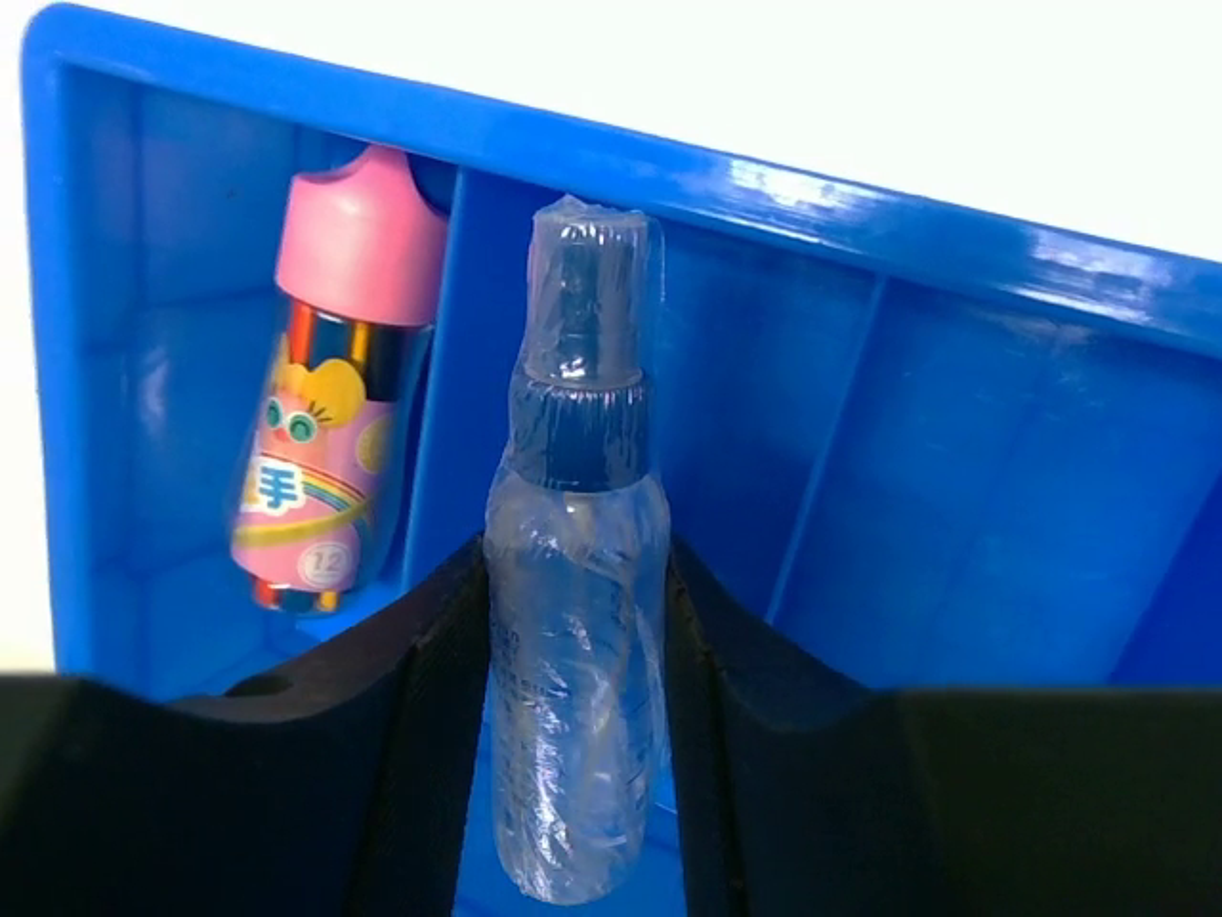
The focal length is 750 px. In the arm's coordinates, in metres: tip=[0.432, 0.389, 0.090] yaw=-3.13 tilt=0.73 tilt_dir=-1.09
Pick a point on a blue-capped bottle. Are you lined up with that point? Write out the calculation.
Blue-capped bottle: pixel (579, 516)
Where the gripper would land if lowered straight down: (579, 553)
Offset right in the picture ≈ 0.010 m
Offset up in the picture ≈ 0.016 m
Picture right, in the arm's axes = (cos(yaw), sin(yaw)) = (cos(-3.13), sin(-3.13)) = (-1.000, -0.012)
Picture up, in the arm's axes = (-sin(yaw), cos(yaw)) = (0.012, -1.000)
Move = offset right × picture right + offset up × picture up = 0.010 × (-1.000, -0.012) + 0.016 × (0.012, -1.000) = (-0.010, -0.016) m
New position = tip + move = (0.432, 0.389) + (-0.010, -0.016) = (0.422, 0.373) m
Distance to move = √((-0.010)² + (-0.016)²) = 0.019 m
Lined up (within 0.02 m)? 0.019 < 0.02, so yes
